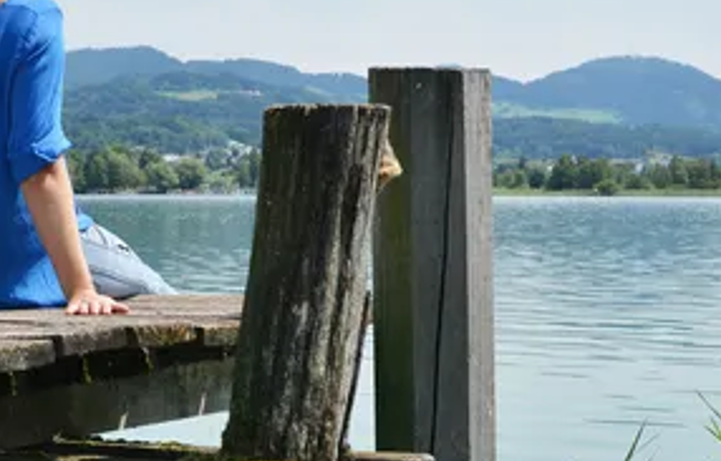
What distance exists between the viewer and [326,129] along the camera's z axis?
543 cm

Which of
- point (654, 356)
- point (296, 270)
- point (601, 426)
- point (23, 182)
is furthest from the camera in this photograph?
point (654, 356)

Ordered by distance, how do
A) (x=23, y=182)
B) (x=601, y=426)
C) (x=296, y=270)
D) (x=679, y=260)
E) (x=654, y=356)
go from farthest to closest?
(x=679, y=260) → (x=654, y=356) → (x=601, y=426) → (x=23, y=182) → (x=296, y=270)

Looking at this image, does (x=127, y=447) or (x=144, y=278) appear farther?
(x=144, y=278)

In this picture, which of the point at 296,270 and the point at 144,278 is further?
the point at 144,278

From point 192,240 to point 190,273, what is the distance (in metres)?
21.3

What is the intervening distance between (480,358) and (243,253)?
1600 inches

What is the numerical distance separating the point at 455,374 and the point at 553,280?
2833cm

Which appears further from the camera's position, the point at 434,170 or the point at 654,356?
the point at 654,356

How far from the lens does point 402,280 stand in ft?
22.9

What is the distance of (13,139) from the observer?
6500mm

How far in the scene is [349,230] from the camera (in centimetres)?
547

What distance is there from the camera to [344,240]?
17.9 feet

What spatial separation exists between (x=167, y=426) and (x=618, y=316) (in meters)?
13.4

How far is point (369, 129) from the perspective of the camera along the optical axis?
5.51 m

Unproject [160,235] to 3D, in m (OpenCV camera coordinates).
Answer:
(-5.98, 0.15, 62.74)

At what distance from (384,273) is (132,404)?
112 centimetres

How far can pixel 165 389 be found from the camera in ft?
21.4

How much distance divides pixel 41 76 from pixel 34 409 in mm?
1239

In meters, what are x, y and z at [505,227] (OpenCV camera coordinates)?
(4.91, -0.08, 71.89)

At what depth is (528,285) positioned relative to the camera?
33.4 m

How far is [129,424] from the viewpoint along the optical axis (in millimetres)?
6293

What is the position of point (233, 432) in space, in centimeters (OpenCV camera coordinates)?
(-33, 52, 544)
